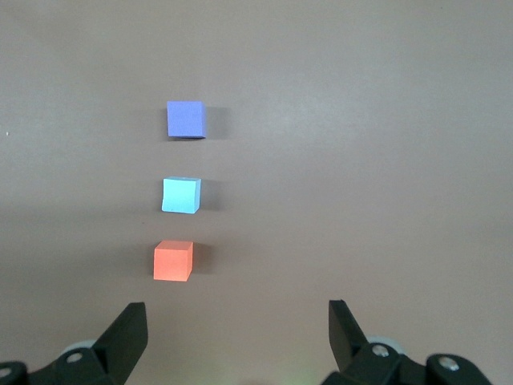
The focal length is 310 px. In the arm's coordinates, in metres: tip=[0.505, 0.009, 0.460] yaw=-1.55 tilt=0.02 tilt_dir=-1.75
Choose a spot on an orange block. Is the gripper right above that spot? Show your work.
Orange block: at (173, 254)
Where the gripper would land: (247, 195)
Error right in the image ≈ -0.138 m
Error up in the image ≈ -0.101 m
Image right, in the arm's axes = (cos(yaw), sin(yaw)) = (cos(-1.55), sin(-1.55)) = (0.021, -1.000)
Image up, in the arm's axes = (-sin(yaw), cos(yaw)) = (1.000, 0.021)
Move = error right · image right + error up · image up = -0.138 · (0.021, -1.000) + (-0.101) · (1.000, 0.021) = (-0.104, 0.136) m
Target = tip + move = (0.505, 0.009) + (-0.104, 0.136) = (0.401, 0.145) m
Length of the move = √((-0.104)² + 0.136²) = 0.171 m
Lined up (within 0.02 m)? 0.171 ≥ 0.02, so no
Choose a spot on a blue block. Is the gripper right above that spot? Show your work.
Blue block: at (186, 115)
Where the gripper would land: (247, 195)
Error right in the image ≈ -0.104 m
Error up in the image ≈ 0.150 m
Image right, in the arm's axes = (cos(yaw), sin(yaw)) = (cos(-1.55), sin(-1.55)) = (0.021, -1.000)
Image up, in the arm's axes = (-sin(yaw), cos(yaw)) = (1.000, 0.021)
Move = error right · image right + error up · image up = -0.104 · (0.021, -1.000) + 0.150 · (1.000, 0.021) = (0.148, 0.107) m
Target = tip + move = (0.505, 0.009) + (0.148, 0.107) = (0.653, 0.116) m
Length of the move = √(0.148² + 0.107²) = 0.183 m
Lined up (within 0.02 m)? 0.183 ≥ 0.02, so no
